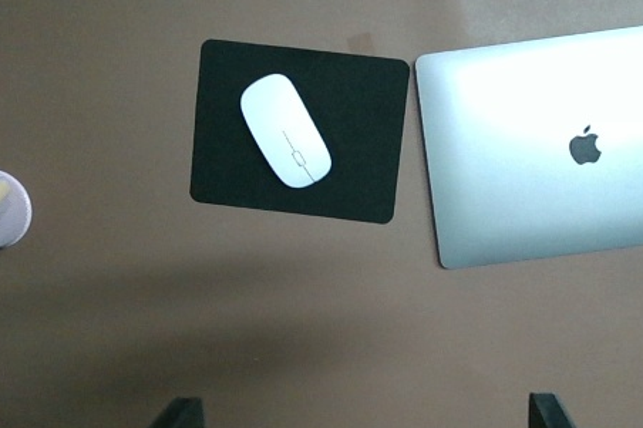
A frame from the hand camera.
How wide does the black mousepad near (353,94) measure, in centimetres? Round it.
20 cm or so.

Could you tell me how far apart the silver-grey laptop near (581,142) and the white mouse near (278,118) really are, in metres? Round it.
Straight line: 0.29 m.

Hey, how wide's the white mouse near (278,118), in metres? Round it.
Maybe 0.06 m.

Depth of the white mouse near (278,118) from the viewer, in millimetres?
Around 519 mm.

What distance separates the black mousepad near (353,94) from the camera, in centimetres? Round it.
Estimated at 54 cm.

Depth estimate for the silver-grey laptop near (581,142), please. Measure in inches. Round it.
It's about 21 in away.

